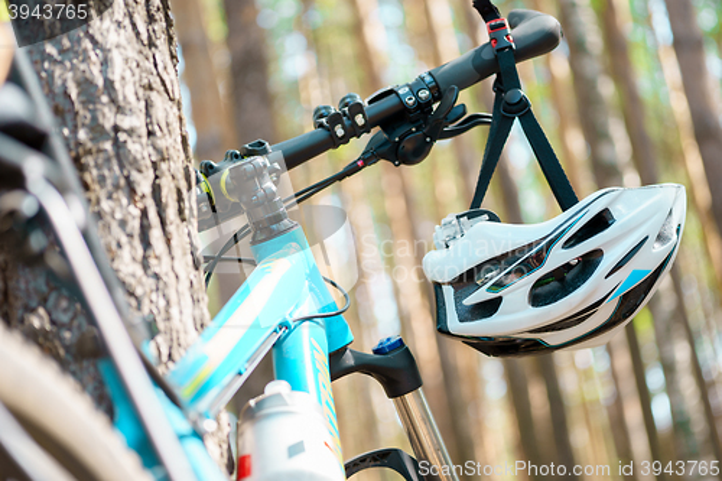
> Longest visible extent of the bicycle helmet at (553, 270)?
About 27.3 cm.
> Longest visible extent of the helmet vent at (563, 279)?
About 9.5 cm.
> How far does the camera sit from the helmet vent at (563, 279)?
About 79.5 cm.
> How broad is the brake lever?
About 1.4 cm.
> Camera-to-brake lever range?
About 85.9 cm.
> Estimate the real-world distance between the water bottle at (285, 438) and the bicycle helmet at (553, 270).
About 34.9 cm.
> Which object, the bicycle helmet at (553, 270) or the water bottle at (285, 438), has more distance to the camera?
The bicycle helmet.
